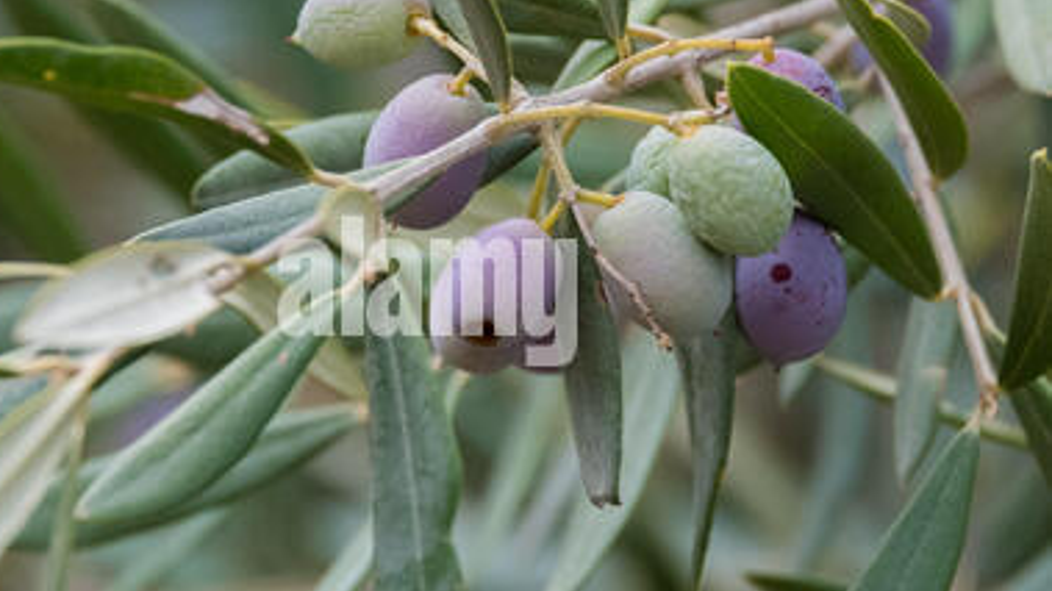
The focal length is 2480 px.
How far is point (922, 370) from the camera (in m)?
0.38
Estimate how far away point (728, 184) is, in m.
0.29
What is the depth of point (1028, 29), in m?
0.38
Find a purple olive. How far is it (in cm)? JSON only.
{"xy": [426, 134], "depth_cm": 30.9}
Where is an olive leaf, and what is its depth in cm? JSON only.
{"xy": [92, 84], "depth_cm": 29.5}
